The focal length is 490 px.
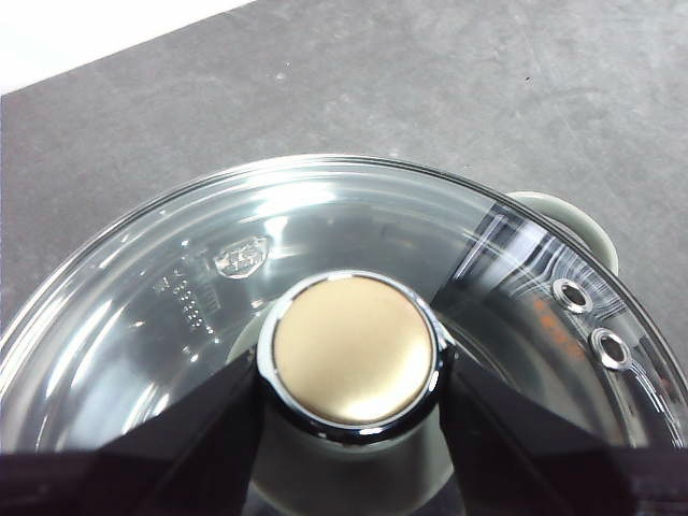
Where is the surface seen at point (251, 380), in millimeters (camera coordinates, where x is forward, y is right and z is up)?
(108, -22, -27)

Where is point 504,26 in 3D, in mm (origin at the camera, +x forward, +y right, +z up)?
(556, 173, 263)

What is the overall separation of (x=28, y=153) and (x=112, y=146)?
2.62 inches

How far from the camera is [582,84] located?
0.51 metres

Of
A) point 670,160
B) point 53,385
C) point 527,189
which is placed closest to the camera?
point 53,385

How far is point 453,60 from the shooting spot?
513 millimetres

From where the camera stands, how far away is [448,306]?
8.46 inches

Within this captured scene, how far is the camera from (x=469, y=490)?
0.10 meters

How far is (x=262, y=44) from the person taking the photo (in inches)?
19.89

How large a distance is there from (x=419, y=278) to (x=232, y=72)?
13.95 inches

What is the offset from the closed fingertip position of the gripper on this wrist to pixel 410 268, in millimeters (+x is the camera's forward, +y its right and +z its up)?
(84, 26, 23)

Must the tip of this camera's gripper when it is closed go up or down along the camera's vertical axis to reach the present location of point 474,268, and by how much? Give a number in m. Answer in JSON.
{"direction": "up", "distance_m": 0.023}

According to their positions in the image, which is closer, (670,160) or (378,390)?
(378,390)

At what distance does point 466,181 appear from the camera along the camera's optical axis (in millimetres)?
224

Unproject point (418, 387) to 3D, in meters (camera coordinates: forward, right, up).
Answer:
(0.105, 0.014, -0.028)

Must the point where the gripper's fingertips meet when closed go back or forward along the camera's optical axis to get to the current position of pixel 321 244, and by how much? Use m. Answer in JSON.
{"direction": "forward", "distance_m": 0.085}

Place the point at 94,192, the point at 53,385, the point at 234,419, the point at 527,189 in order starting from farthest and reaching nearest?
the point at 527,189
the point at 94,192
the point at 53,385
the point at 234,419

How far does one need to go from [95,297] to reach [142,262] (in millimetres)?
22

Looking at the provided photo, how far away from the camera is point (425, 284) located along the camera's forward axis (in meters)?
0.22

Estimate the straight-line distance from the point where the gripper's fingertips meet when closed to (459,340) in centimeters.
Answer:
9.4

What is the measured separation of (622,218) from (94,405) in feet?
1.31

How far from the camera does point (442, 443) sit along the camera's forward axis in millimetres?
119

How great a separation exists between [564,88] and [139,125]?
1.352 feet

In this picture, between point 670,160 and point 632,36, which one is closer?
point 670,160

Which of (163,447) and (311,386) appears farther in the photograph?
(311,386)

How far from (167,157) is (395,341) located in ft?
1.16

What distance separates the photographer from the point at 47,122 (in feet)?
1.39
